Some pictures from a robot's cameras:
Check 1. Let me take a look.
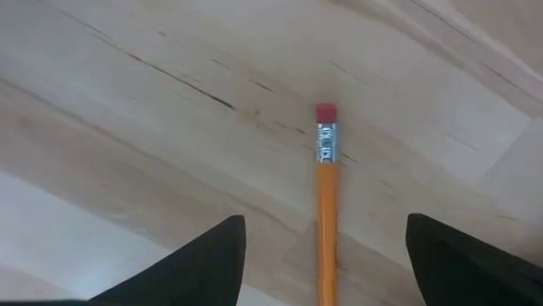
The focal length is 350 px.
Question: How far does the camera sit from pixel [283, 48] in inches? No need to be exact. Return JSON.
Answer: {"value_in": 5}

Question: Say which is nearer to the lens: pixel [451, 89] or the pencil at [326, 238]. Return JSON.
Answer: {"value": "pixel [451, 89]"}

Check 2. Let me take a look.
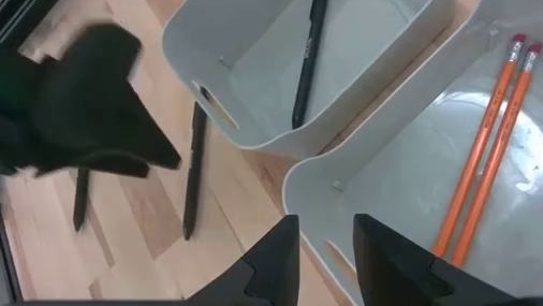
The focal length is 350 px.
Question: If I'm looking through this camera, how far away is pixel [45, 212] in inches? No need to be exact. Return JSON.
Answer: {"value_in": 17}

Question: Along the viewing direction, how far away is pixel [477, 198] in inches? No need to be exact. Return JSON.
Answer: {"value_in": 8}

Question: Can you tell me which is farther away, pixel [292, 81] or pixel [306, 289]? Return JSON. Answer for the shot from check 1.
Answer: {"value": "pixel [306, 289]"}

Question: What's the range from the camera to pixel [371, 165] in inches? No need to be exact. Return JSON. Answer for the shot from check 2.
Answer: {"value_in": 10}

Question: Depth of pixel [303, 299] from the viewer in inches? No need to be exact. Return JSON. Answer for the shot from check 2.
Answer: {"value_in": 10}

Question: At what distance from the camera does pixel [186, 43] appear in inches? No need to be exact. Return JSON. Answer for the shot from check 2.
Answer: {"value_in": 11}

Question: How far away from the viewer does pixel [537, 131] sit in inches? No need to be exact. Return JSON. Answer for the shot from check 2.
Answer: {"value_in": 8}

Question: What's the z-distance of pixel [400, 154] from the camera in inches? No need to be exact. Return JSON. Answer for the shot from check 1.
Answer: {"value_in": 5}

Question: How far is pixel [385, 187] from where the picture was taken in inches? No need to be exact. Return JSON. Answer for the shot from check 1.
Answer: {"value_in": 5}

